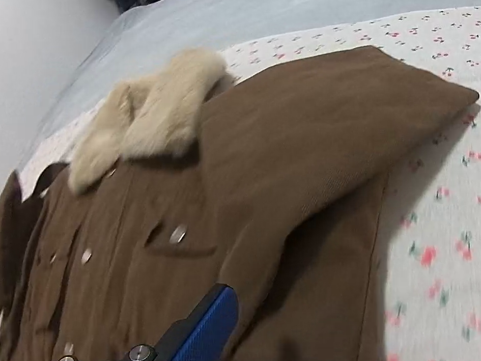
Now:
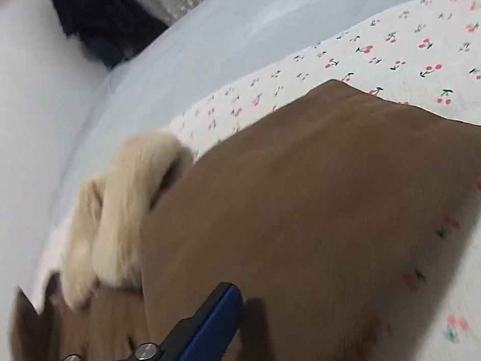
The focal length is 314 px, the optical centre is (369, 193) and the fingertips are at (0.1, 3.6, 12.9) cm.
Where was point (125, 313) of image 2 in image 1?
[149, 184]
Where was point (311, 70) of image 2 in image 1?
[348, 39]
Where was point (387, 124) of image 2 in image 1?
[409, 74]
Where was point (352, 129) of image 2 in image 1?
[386, 72]
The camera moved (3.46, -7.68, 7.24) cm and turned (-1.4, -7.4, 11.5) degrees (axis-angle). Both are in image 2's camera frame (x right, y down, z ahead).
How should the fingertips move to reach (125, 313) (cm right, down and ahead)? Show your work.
Same point in image 1: (149, 184)
Lens distortion: too large to triangulate
Depth ≈ 19.9 cm
Right of the camera ≈ -21.4 cm
Down from the camera ≈ 10.5 cm
Offset = (right, down, depth) - fingertips = (-21.4, 10.5, 19.9) - (0.1, 3.6, 12.9) = (-21.5, 6.9, 7.0) cm
Would closing now pinch that exact spot? no
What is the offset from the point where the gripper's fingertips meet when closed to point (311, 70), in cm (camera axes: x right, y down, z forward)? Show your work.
Same point in image 1: (348, 39)
Lens distortion: large, but it mostly cancels out here
Corrected for the turn = (348, 39) rotated by (1.4, 7.4, -11.5) degrees = (357, 34)
Disparity in x = 357 - 311 = 46 px
Pixels from centre = 357 - 369 = -12 px
Depth = (focal length · move right - pixels from centre · move ahead) / disparity = (314 · 3.46 - (-12) · 7.24) / 46 = (1086.44 - (-86.88)) / 46 = 1173.32 / 46 = 25.5 cm
Right of the camera ≈ -5.1 cm
Down from the camera ≈ -10.8 cm
Offset = (right, down, depth) - fingertips = (-5.1, -10.8, 25.5) - (0.1, 3.6, 12.9) = (-5.2, -14.4, 12.6) cm
Would closing now pinch that exact spot? no
